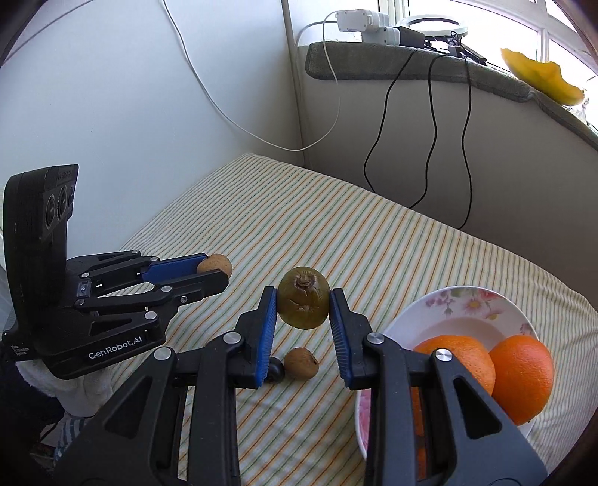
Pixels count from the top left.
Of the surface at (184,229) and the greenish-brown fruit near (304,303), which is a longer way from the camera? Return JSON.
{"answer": "surface at (184,229)"}
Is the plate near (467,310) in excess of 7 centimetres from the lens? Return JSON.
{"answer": true}
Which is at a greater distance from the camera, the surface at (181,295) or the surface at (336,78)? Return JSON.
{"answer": "surface at (336,78)"}
